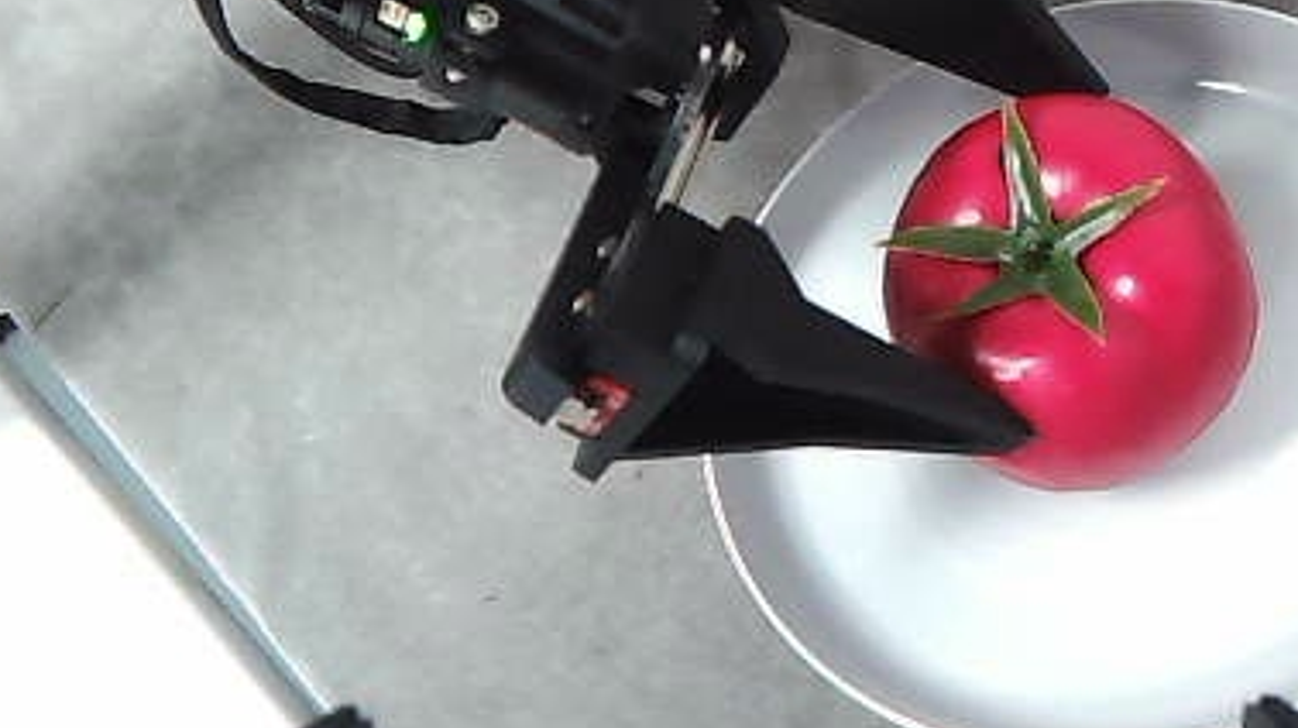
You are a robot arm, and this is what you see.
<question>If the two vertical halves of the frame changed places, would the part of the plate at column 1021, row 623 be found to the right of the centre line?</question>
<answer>No</answer>
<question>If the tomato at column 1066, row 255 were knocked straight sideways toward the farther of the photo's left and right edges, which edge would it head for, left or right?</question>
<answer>Left</answer>
